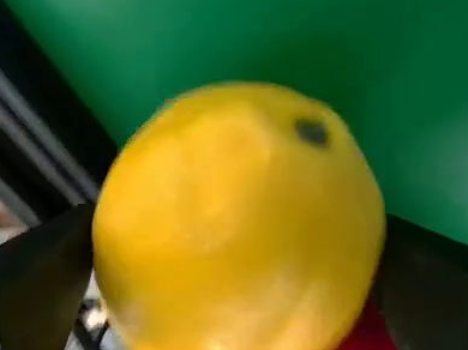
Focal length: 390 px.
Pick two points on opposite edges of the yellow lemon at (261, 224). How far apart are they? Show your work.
True size ≈ 6.4 cm
Opposite edges: (93, 224), (385, 224)
Size in the image = 385 − 93 = 292 px
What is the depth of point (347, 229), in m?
0.075
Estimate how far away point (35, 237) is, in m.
0.082
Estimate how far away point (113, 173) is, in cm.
8.7
